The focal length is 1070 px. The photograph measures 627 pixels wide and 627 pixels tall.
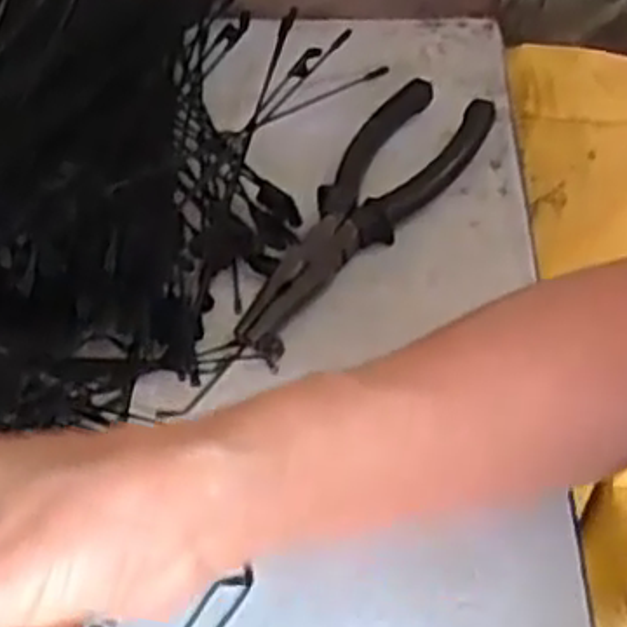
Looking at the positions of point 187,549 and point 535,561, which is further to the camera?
point 535,561

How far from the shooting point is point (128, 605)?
293mm

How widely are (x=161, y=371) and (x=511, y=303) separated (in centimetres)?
16.3

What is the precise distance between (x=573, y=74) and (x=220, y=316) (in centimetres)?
27.4

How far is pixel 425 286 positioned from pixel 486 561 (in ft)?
0.443

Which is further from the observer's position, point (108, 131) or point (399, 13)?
point (399, 13)

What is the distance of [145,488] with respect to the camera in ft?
0.932

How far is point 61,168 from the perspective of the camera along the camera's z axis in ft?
1.539

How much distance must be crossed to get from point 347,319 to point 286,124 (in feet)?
0.429

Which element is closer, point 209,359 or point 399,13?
point 209,359

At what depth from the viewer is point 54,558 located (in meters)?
0.280

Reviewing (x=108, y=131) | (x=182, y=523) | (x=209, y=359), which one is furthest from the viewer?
(x=108, y=131)

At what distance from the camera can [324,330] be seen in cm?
45.0

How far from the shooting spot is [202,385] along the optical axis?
0.445 meters

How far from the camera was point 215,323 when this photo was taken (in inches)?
18.45

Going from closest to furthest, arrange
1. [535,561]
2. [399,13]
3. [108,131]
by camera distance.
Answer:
1. [535,561]
2. [108,131]
3. [399,13]

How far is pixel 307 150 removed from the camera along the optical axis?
0.541 meters

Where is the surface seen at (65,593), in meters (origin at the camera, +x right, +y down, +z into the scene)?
(-0.062, 0.070, 0.283)

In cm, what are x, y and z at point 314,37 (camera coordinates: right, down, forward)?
(0.0, -15.8, 60.1)

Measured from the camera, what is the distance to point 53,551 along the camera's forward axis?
280mm

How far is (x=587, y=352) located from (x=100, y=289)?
0.204 metres

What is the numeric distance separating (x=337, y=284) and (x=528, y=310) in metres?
0.132

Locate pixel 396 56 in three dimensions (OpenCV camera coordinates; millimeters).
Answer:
(46, -142, 580)
